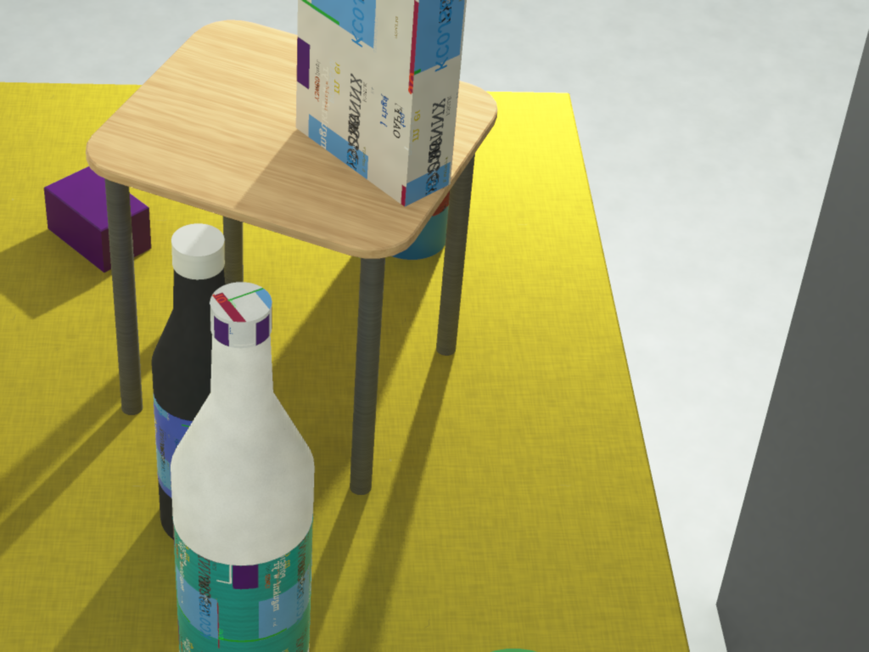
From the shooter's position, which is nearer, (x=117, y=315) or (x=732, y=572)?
(x=117, y=315)

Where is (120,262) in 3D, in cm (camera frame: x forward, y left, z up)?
(112.5, 20.2, 4.1)

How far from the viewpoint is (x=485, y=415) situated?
4.061 feet

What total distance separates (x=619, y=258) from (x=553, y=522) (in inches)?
55.44

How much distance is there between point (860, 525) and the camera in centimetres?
155.5

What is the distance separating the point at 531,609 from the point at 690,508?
1.100 metres

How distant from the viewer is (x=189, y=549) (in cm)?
93.2

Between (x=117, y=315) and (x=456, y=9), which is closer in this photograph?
(x=456, y=9)

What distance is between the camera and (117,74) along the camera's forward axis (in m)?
2.813

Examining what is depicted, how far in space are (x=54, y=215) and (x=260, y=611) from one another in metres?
0.499

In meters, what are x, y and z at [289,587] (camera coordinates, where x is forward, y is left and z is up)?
(0.954, 0.079, -0.143)

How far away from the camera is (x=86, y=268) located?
4.363ft

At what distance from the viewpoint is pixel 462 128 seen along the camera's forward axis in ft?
3.670

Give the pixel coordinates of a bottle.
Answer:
(243, 497)

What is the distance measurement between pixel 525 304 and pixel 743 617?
748 mm

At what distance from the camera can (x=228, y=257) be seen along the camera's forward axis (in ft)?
4.288

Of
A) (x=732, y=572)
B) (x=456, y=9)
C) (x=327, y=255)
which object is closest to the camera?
(x=456, y=9)

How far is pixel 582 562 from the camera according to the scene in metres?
1.141
